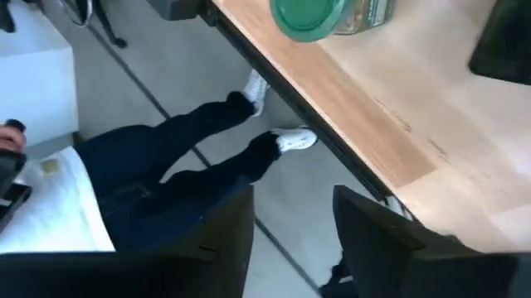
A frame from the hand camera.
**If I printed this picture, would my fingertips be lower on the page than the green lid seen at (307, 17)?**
Yes.

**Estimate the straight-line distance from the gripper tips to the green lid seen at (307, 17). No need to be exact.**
I'd put it at 9 centimeters.

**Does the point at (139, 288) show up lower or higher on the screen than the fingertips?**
The point at (139, 288) is lower in the shot.

